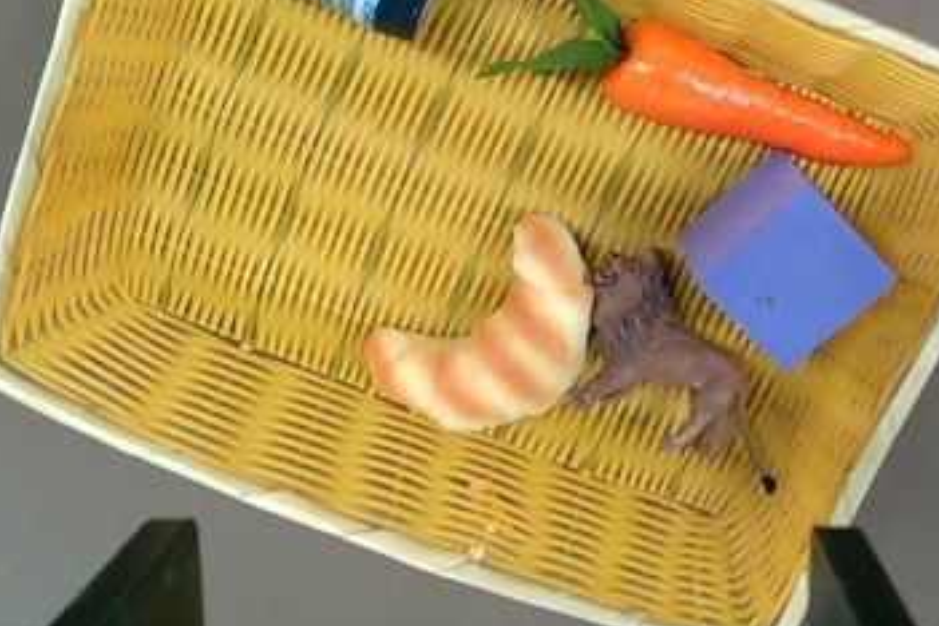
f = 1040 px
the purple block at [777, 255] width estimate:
8 cm.
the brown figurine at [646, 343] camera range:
47 cm.
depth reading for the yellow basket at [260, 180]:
48 cm.
